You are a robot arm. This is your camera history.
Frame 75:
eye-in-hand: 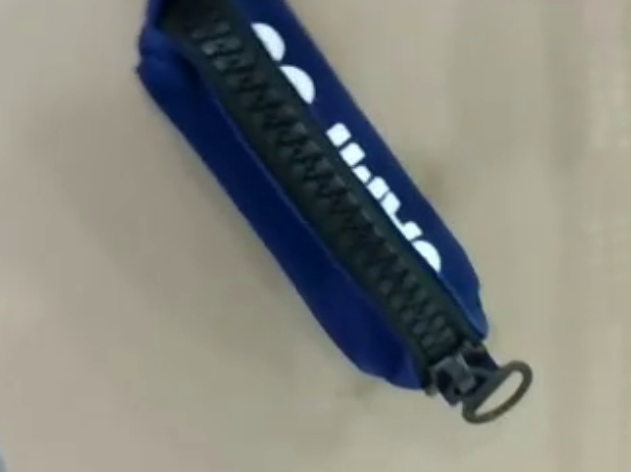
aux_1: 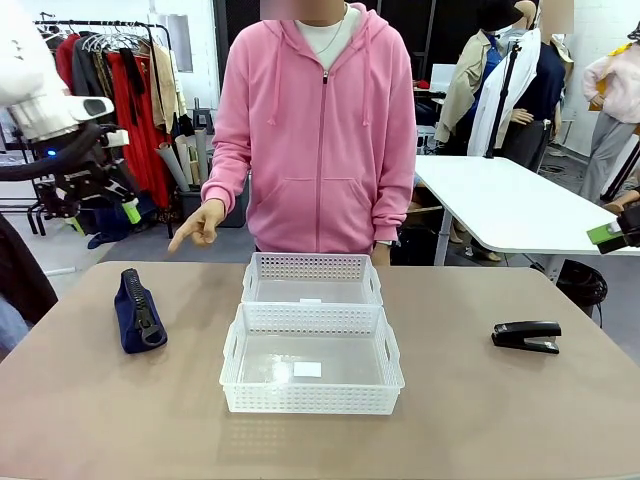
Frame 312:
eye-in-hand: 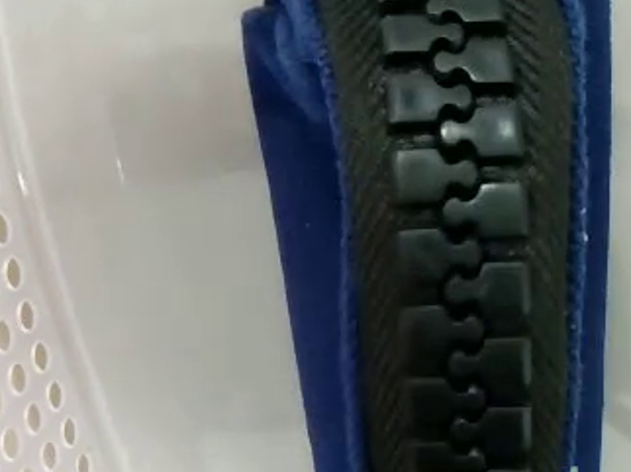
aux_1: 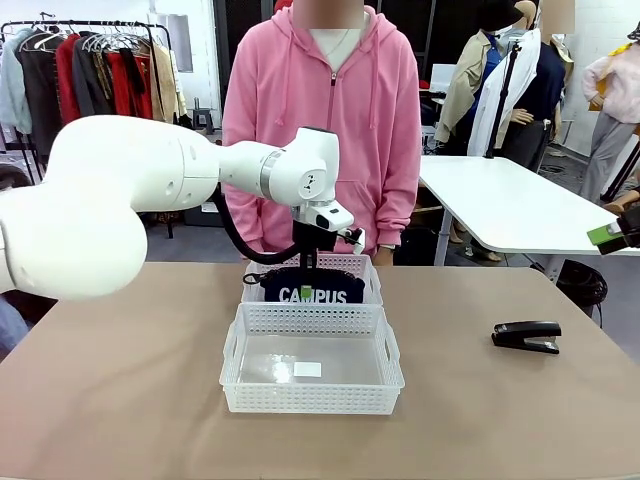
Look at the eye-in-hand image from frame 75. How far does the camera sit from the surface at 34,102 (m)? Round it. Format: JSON {"result_m": 0.34}
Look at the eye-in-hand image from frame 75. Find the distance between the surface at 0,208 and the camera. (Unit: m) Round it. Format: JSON {"result_m": 0.35}
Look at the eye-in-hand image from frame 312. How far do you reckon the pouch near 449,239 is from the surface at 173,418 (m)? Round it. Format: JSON {"result_m": 0.14}
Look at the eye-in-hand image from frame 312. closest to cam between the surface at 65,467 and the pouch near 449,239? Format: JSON {"result": "pouch near 449,239"}
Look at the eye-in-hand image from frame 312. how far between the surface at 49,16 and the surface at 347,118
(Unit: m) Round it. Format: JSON {"result_m": 0.12}
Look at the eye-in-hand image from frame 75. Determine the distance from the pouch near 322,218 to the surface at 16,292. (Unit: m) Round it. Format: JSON {"result_m": 0.19}
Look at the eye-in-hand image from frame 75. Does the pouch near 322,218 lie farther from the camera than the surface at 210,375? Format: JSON {"result": false}
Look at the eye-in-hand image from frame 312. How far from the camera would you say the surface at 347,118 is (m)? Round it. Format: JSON {"result_m": 0.07}
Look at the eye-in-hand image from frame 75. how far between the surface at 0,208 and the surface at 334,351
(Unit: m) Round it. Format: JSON {"result_m": 0.19}
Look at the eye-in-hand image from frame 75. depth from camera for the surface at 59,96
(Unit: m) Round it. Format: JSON {"result_m": 0.34}
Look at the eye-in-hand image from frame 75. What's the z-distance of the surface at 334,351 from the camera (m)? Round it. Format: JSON {"result_m": 0.38}
